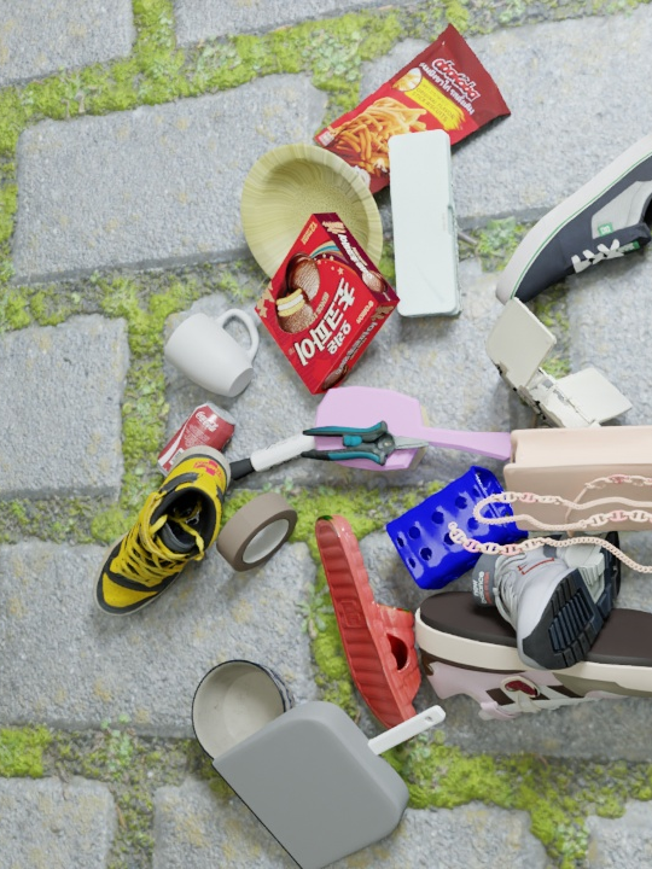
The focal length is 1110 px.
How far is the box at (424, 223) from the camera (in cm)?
120.7
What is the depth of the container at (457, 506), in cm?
115.3
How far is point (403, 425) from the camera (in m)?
1.18
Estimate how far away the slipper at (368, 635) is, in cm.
116.6
